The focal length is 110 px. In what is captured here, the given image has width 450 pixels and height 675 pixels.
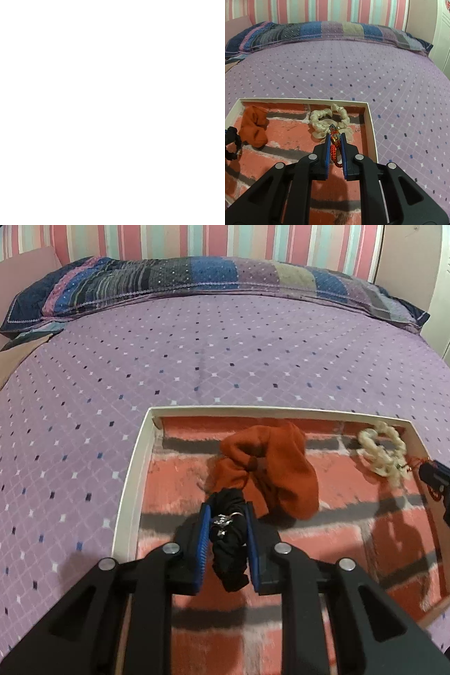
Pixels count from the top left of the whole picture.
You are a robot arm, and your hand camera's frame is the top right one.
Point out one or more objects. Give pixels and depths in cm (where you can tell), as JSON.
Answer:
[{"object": "red beaded bracelet", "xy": [333, 150]}, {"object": "cream scrunchie", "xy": [320, 121], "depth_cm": 18.6}]

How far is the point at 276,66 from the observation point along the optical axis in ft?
1.23

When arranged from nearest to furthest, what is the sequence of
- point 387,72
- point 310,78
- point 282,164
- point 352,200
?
point 282,164 < point 352,200 < point 310,78 < point 387,72

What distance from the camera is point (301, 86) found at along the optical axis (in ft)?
0.91

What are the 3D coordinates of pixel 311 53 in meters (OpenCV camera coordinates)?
(-0.127, -0.288, 0.454)

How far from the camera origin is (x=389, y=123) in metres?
0.21

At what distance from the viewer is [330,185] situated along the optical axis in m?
0.13

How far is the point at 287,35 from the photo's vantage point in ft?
1.99

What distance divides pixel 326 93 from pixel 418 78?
425mm

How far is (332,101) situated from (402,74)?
357mm

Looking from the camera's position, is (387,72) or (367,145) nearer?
(367,145)

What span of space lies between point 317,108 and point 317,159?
154 mm

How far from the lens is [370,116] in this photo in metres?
0.18

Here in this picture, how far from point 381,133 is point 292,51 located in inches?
23.17

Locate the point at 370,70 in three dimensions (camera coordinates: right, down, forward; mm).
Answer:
(123, -154, 359)

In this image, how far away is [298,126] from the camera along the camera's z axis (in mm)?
200

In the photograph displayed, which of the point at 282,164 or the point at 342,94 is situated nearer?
the point at 282,164

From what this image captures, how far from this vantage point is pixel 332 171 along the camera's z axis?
0.15 m
